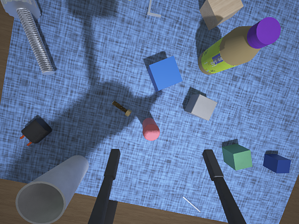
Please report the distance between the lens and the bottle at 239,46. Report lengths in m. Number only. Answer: 0.168
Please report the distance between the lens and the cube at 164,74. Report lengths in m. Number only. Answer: 0.221
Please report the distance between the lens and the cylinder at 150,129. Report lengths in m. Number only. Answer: 0.207
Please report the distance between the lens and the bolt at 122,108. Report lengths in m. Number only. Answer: 0.259
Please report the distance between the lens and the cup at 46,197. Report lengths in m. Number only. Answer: 0.212
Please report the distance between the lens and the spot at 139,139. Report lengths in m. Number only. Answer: 0.279
